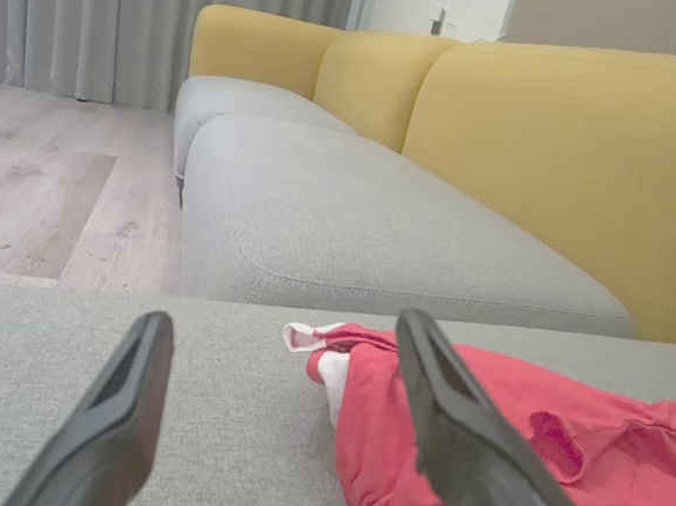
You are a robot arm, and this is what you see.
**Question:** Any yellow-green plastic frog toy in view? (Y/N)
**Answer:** N.

